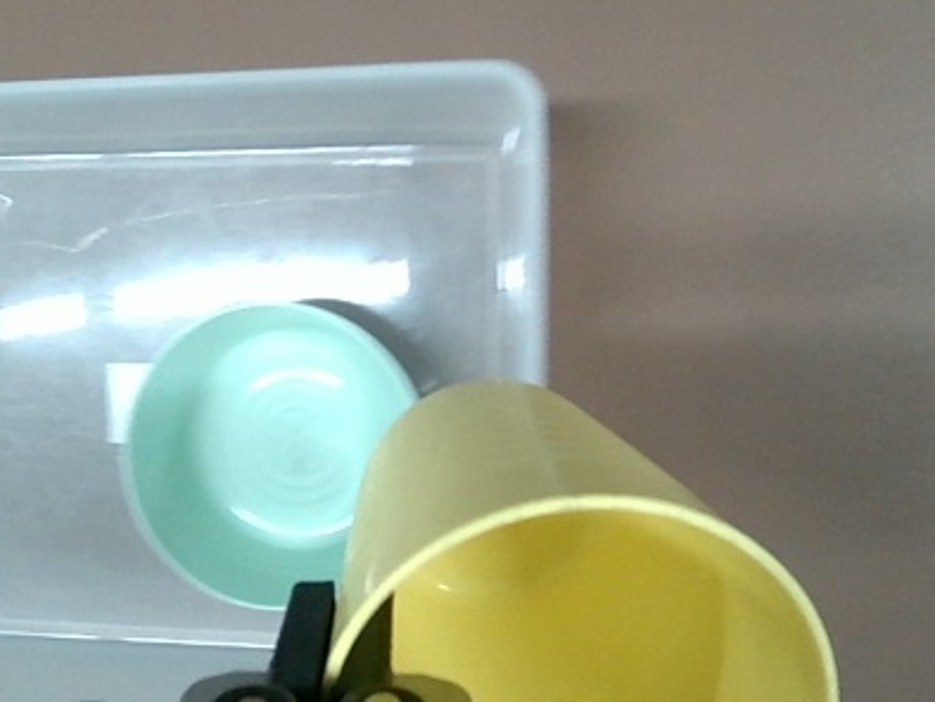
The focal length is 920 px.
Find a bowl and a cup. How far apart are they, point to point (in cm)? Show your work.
Bowl: at (269, 456), depth: about 39.8 cm
Cup: at (592, 613), depth: about 20.5 cm
Gap across the image: about 9.9 cm
Depth gap = 39.8 - 20.5 = 19.3 cm
Distance = sqrt(gap across the image^2 + depth gap^2) = sqrt(9.9^2 + 19.3^2) = 21.7 cm
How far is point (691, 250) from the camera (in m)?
0.37
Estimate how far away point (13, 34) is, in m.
0.40
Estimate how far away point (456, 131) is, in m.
0.36
